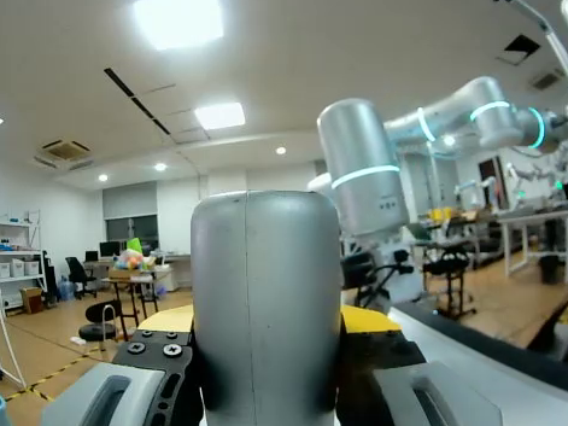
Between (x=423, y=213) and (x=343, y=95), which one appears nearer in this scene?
(x=343, y=95)

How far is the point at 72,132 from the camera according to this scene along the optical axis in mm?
2454

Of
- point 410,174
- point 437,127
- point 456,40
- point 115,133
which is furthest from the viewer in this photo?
point 410,174

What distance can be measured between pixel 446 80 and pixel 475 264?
9.072 feet

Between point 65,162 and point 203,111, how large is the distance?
2897 mm

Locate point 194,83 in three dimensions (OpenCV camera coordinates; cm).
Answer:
(-93.3, -135.2, 232.3)

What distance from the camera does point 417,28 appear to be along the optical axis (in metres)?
1.673

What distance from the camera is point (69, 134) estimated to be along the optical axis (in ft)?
8.098

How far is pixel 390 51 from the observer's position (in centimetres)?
208.1

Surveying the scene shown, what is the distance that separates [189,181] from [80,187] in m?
2.685

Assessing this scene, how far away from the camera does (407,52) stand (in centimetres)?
207.1

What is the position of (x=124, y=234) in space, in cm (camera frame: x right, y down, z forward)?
(-346.4, 52.2, 480.4)

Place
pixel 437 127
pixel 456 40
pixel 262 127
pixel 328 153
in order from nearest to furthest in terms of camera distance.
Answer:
pixel 328 153 → pixel 437 127 → pixel 456 40 → pixel 262 127

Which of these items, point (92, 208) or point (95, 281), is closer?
point (95, 281)

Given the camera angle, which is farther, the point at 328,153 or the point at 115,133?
the point at 115,133

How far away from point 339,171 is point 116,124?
11.355 ft

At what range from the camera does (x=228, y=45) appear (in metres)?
1.844

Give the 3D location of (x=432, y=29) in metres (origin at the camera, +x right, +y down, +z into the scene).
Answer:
(1.449, -1.710, 1.654)

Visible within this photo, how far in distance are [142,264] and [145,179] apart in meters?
3.528

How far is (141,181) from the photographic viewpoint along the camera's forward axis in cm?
491.4

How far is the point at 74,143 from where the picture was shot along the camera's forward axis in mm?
2731

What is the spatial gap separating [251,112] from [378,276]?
329.7cm

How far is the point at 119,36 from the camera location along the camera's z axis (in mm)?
1344
